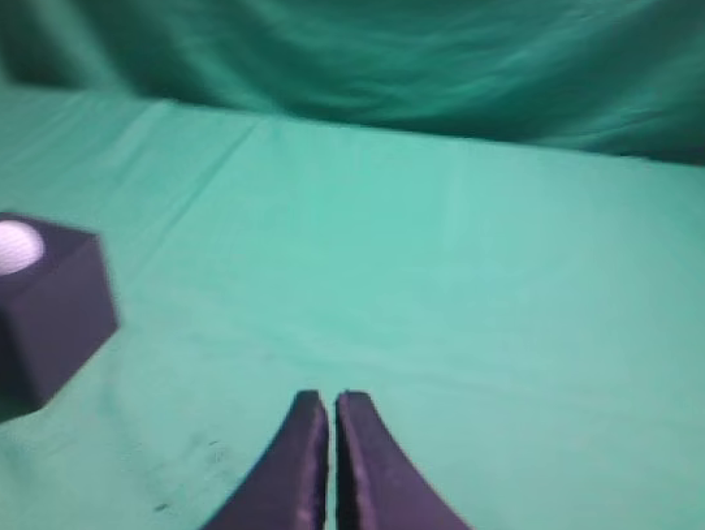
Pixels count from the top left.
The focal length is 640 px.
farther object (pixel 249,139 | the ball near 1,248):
pixel 249,139
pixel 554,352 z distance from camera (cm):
44.7
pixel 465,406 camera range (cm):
40.7
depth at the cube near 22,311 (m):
0.360
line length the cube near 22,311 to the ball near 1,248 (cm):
4.5
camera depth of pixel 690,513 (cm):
35.2
